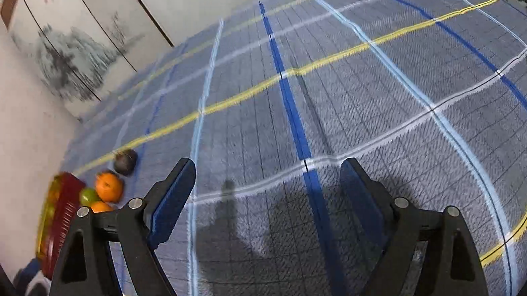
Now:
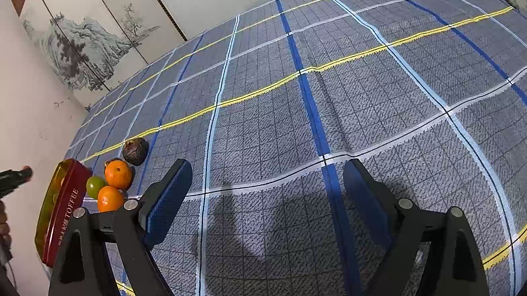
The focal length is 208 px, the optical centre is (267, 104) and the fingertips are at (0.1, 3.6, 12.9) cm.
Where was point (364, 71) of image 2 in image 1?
[346, 71]
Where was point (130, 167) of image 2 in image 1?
[120, 178]
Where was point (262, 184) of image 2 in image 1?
[246, 190]
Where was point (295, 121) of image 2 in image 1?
[276, 126]
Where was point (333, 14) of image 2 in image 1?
[315, 13]
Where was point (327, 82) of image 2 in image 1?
[308, 84]
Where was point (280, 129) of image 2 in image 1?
[262, 134]
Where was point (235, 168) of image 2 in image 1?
[220, 175]
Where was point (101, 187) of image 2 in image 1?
[94, 200]
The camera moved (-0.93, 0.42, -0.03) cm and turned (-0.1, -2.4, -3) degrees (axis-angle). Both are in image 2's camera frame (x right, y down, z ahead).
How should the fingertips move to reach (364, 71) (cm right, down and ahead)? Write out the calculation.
Match in image 1: (346, 71)
Lens distortion: small
With the camera's turn undone = (346, 71) rotated by (0.1, 2.4, 3) degrees = (358, 75)
Shift in x = 358 - 364 = -6 px, too small to triangulate
Depth by eye ≈ 18.2 cm
Right of the camera ≈ 9.4 cm
Down from the camera ≈ -3.1 cm
From the fingertips = (right, down, depth) - fingertips = (9.4, -3.1, 18.2) - (0.1, 3.6, 12.9) = (9.3, -6.7, 5.3) cm
Would closing now pinch that exact spot? no
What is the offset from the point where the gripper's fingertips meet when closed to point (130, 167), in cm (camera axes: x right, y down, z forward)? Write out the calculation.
Match in image 1: (120, 178)
Lens distortion: too large to triangulate
Depth by eye ≈ 23.5 cm
Right of the camera ≈ -19.2 cm
Down from the camera ≈ 8.9 cm
From the fingertips = (right, down, depth) - fingertips = (-19.2, 8.9, 23.5) - (0.1, 3.6, 12.9) = (-19.3, 5.3, 10.6) cm
Would closing now pinch that exact spot? no
